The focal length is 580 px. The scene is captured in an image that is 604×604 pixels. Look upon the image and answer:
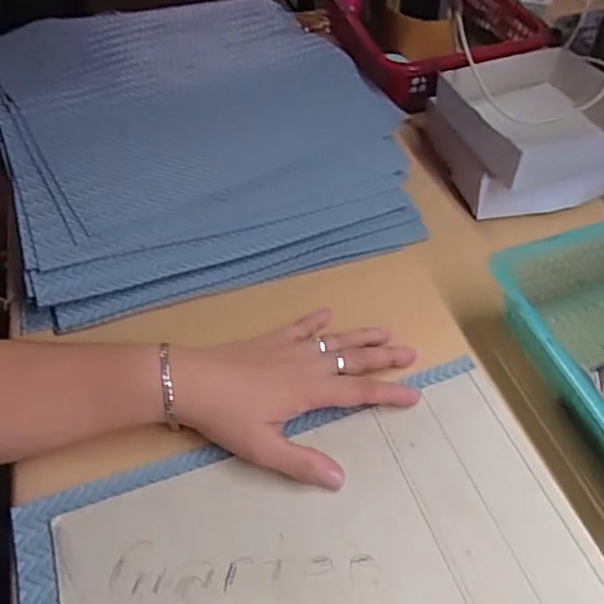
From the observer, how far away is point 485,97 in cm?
51.8

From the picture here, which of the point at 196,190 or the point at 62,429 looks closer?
the point at 62,429

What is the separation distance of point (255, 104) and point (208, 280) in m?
0.212

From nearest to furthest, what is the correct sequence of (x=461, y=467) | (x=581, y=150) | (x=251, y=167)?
(x=461, y=467)
(x=581, y=150)
(x=251, y=167)

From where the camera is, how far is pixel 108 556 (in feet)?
1.126

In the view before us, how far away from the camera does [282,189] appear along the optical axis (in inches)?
19.93

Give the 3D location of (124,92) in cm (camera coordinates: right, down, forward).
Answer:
(-17.3, -20.6, 59.0)

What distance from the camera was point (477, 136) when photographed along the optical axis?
0.501 m

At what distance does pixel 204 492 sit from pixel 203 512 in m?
0.012

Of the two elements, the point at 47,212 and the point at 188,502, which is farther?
the point at 47,212

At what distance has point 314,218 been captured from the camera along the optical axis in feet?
1.618

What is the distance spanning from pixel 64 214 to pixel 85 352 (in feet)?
0.482

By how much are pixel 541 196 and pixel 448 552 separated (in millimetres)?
307

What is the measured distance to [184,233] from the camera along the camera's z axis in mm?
474

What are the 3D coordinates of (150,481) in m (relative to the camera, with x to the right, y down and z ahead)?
(-0.095, 0.113, 0.374)

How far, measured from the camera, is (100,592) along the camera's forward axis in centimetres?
33.0

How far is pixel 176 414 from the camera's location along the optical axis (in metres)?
0.371

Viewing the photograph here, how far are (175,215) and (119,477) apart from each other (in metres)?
0.209

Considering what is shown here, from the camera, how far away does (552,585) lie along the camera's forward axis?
32.6 centimetres

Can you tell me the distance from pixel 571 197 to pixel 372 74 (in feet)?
0.761

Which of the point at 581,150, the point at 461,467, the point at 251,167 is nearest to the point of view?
the point at 461,467

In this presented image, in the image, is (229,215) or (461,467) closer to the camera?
(461,467)

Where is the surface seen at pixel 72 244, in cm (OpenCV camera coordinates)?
(-17.3, -4.3, 45.6)
